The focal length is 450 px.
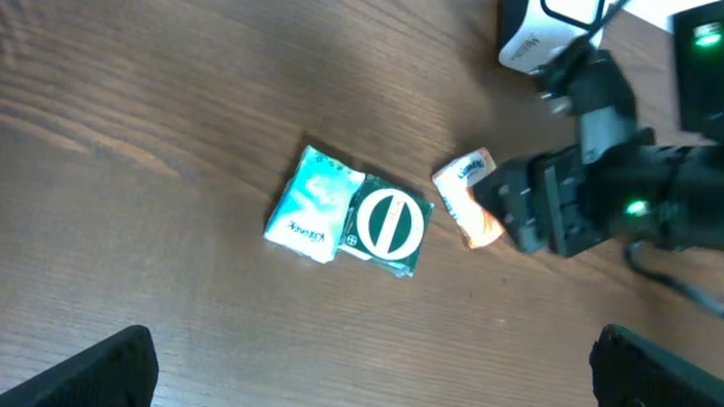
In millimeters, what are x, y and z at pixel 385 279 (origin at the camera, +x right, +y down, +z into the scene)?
(20, 63, 373)

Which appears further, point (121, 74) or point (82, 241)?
point (121, 74)

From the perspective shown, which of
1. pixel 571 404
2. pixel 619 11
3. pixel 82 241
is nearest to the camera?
pixel 82 241

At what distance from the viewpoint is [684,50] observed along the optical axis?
20.3cm

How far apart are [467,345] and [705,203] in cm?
22.0

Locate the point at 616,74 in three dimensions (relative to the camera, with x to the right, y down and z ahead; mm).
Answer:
(165, -84, 286)

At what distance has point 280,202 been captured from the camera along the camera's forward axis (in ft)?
1.172

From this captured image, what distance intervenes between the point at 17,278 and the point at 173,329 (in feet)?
0.332

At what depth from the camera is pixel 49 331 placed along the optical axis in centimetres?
29.2

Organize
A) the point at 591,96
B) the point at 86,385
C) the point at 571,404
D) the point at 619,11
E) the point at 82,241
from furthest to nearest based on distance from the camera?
the point at 619,11, the point at 571,404, the point at 82,241, the point at 591,96, the point at 86,385

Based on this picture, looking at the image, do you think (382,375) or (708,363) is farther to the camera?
(708,363)

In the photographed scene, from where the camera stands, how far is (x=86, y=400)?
0.250ft

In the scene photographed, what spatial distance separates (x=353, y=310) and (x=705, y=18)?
0.284 meters

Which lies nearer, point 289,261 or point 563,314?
point 289,261

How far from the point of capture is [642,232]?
0.255m

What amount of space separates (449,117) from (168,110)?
24.5 cm

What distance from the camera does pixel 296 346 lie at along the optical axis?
33.9cm

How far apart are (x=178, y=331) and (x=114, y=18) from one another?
240 mm

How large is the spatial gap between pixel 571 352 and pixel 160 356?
0.351 meters

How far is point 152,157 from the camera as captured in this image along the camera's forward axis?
33.3cm

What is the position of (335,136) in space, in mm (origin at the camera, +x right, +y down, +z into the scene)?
(-22, -57, 384)

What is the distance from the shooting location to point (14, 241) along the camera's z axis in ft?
0.968

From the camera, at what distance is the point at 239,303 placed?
1.091ft
